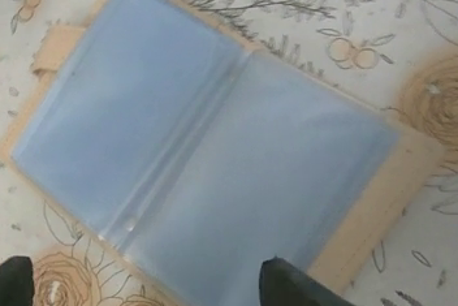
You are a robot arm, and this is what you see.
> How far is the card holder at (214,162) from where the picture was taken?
The camera is 21.8 centimeters from the card holder at (214,162).
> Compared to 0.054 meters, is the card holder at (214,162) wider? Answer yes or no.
Yes.
